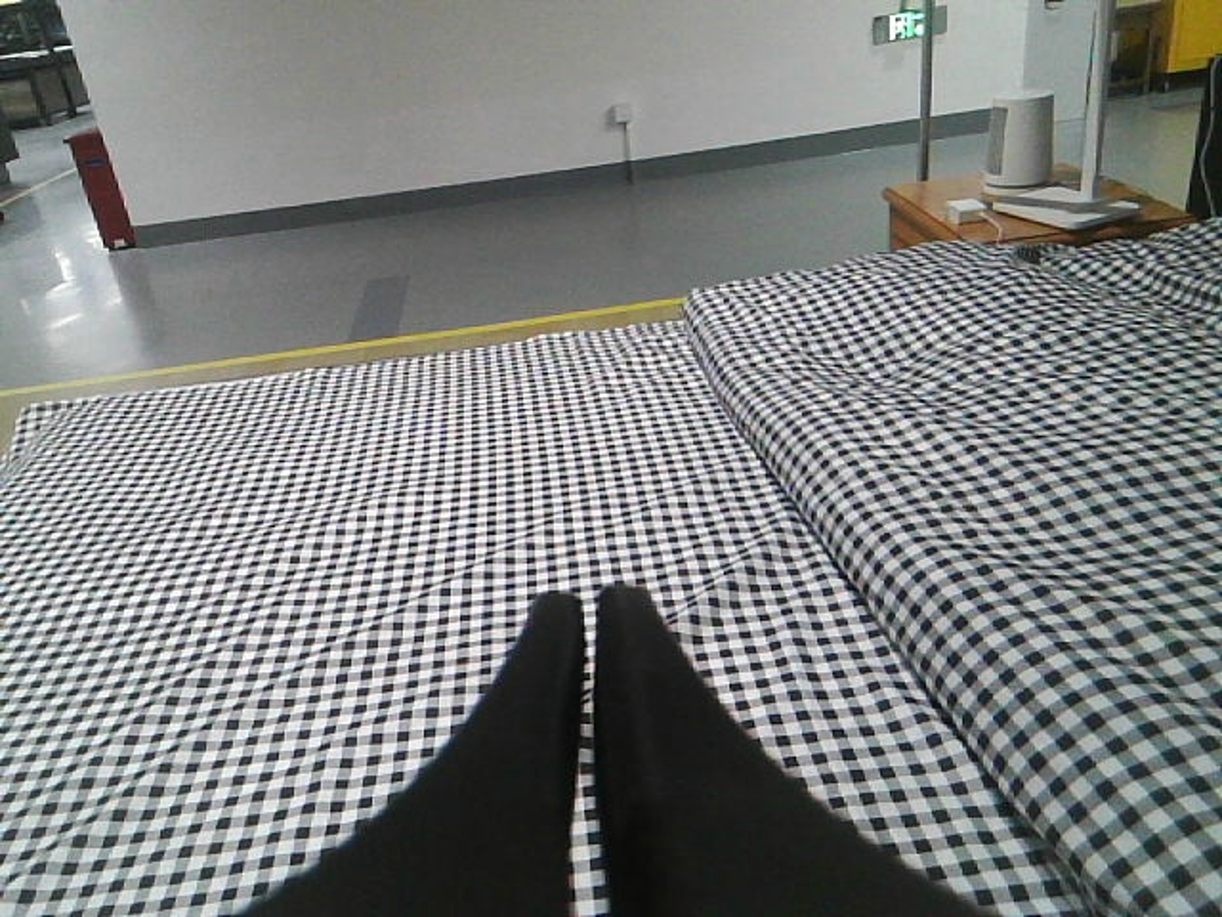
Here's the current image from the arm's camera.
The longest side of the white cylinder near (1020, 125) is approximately 18 cm.
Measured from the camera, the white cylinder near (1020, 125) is 184 cm away.
